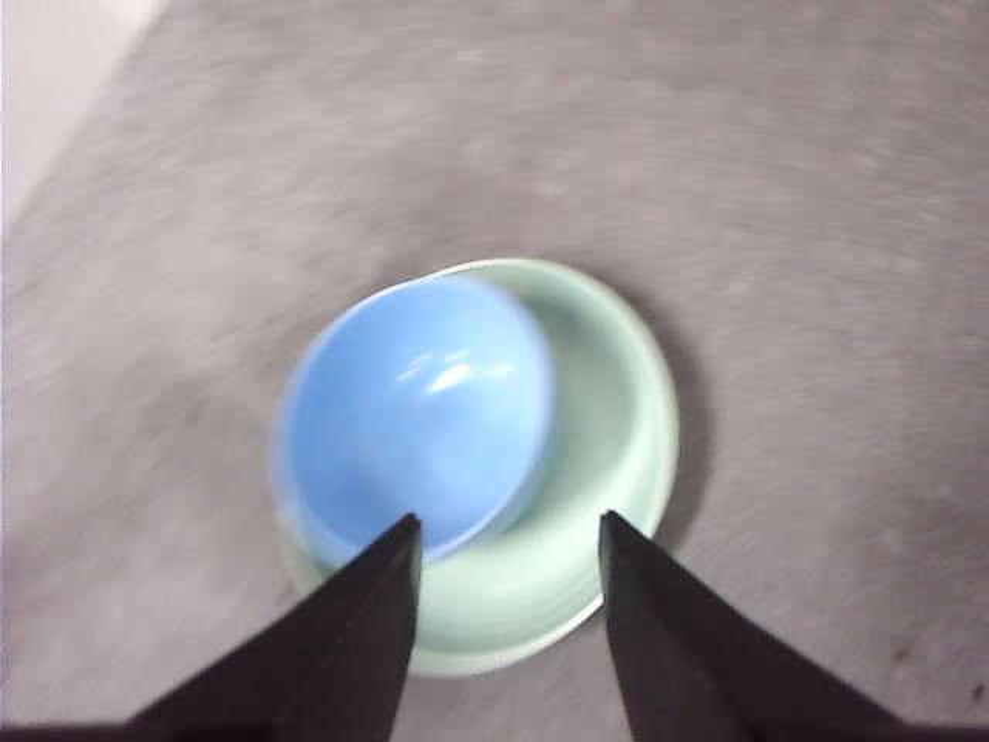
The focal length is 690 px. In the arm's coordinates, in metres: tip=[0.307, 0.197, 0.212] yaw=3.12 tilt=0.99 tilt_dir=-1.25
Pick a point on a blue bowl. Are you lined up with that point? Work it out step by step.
Blue bowl: pixel (418, 410)
Going straight down, the gripper lands at: (723, 668)
Error right in the image ≈ -0.130 m
Error up in the image ≈ 0.126 m
Image right, in the arm's axes = (cos(yaw), sin(yaw)) = (cos(3.12), sin(3.12)) = (-1.000, 0.022)
Image up, in the arm's axes = (-sin(yaw), cos(yaw)) = (-0.022, -1.000)
Move = error right · image right + error up · image up = -0.130 · (-1.000, 0.022) + 0.126 · (-0.022, -1.000) = (0.127, -0.129) m
Target = tip + move = (0.307, 0.197) + (0.127, -0.129) = (0.434, 0.068) m
Distance to move = √(0.127² + (-0.129)²) = 0.181 m
Lined up (within 0.02 m)? 0.181 ≥ 0.02, so no
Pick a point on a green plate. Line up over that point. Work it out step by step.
Green plate: pixel (510, 594)
Going straight down, the gripper lands at: (723, 668)
Error right in the image ≈ -0.085 m
Error up in the image ≈ 0.033 m
Image right, in the arm's axes = (cos(yaw), sin(yaw)) = (cos(3.12), sin(3.12)) = (-1.000, 0.022)
Image up, in the arm's axes = (-sin(yaw), cos(yaw)) = (-0.022, -1.000)
Move = error right · image right + error up · image up = -0.085 · (-1.000, 0.022) + 0.033 · (-0.022, -1.000) = (0.084, -0.035) m
Target = tip + move = (0.307, 0.197) + (0.084, -0.035) = (0.391, 0.162) m
Distance to move = √(0.084² + (-0.035)²) = 0.091 m
Lined up before the move (within 0.02 m)? 0.091 ≥ 0.02, so no
